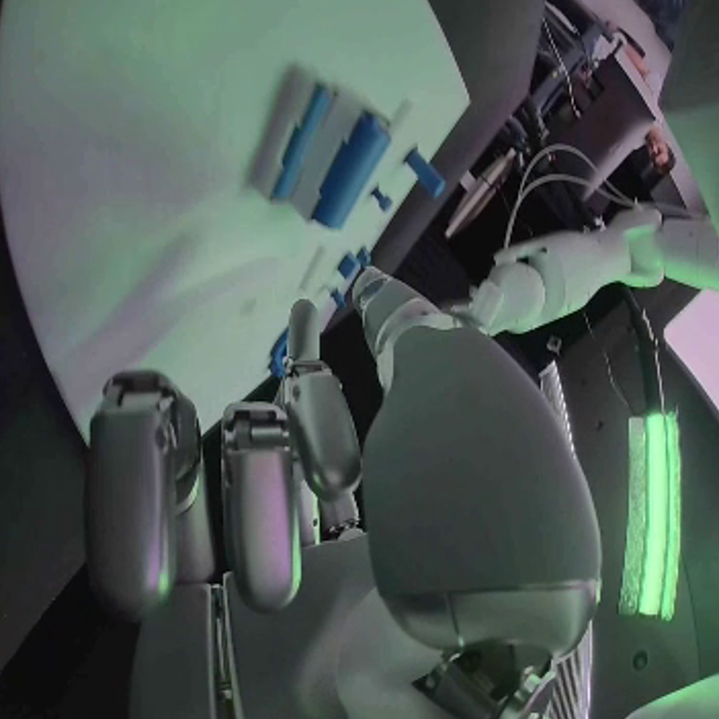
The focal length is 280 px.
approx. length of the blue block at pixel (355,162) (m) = 0.059
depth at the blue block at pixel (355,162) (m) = 0.135
